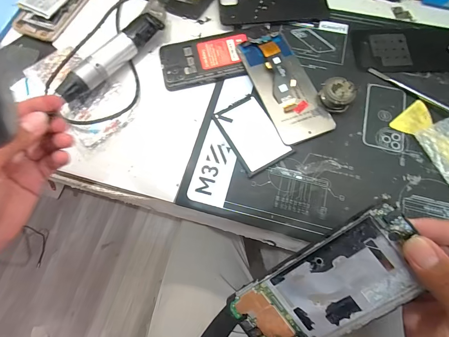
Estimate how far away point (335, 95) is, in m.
0.306
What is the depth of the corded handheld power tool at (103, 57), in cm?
34.0
